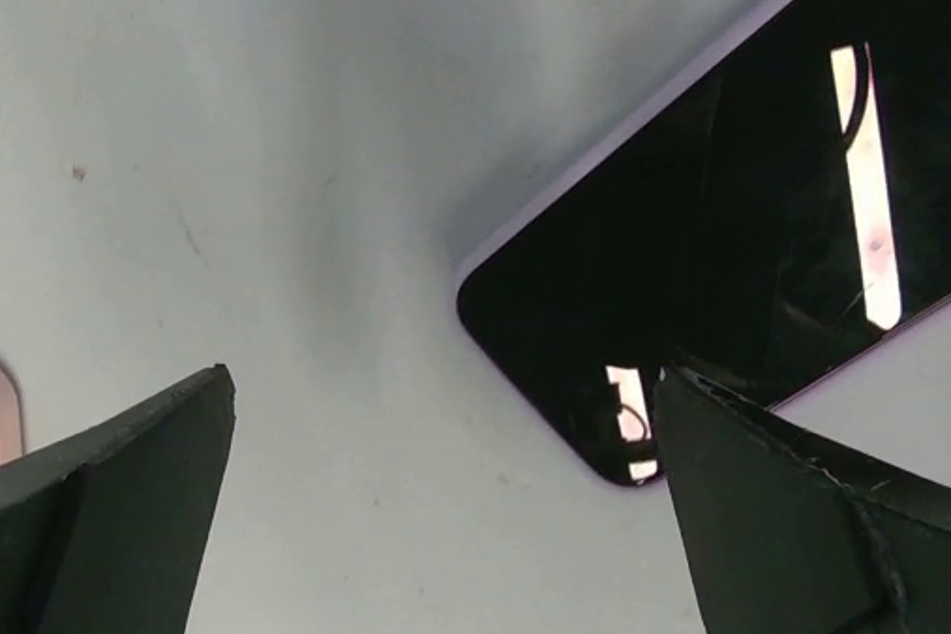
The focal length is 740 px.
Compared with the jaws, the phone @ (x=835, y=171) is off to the right.
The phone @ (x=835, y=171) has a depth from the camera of 149 mm.
